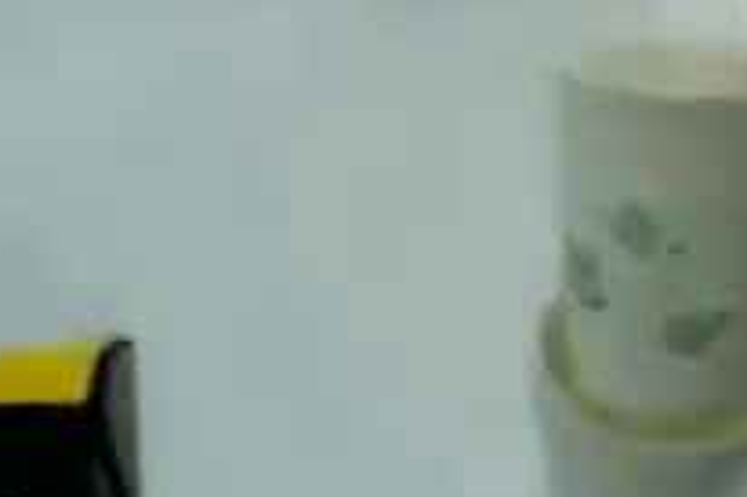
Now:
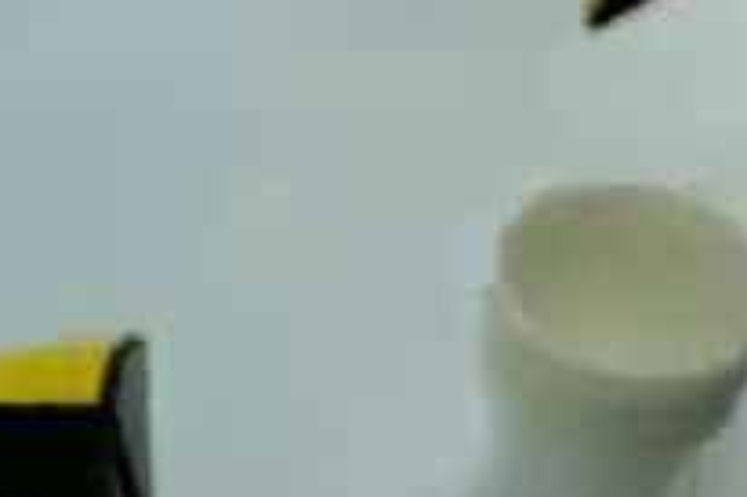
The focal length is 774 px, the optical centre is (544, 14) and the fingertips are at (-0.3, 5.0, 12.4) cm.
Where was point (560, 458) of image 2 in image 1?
[598, 484]
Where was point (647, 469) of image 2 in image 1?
[682, 484]
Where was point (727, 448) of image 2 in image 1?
out of view
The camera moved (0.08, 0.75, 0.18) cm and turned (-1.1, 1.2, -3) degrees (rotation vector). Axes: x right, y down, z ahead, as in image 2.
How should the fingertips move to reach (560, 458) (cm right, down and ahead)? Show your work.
In image 1: (598, 484)
Lens distortion: too large to triangulate
Depth ≈ 18.2 cm
Right of the camera ≈ 0.4 cm
Down from the camera ≈ 11.8 cm
Offset = (right, down, depth) − fingertips = (0.4, 11.8, 18.2) − (-0.3, 5.0, 12.4) = (0.7, 6.8, 5.8) cm
Between the fingers? no
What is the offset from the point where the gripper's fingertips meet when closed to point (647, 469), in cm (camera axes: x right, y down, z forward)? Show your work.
In image 1: (682, 484)
Lens distortion: too large to triangulate
Depth ≈ 18.0 cm
Right of the camera ≈ 2.7 cm
Down from the camera ≈ 12.2 cm
Offset = (right, down, depth) − fingertips = (2.7, 12.2, 18.0) − (-0.3, 5.0, 12.4) = (3.0, 7.2, 5.6) cm
Between the fingers? no
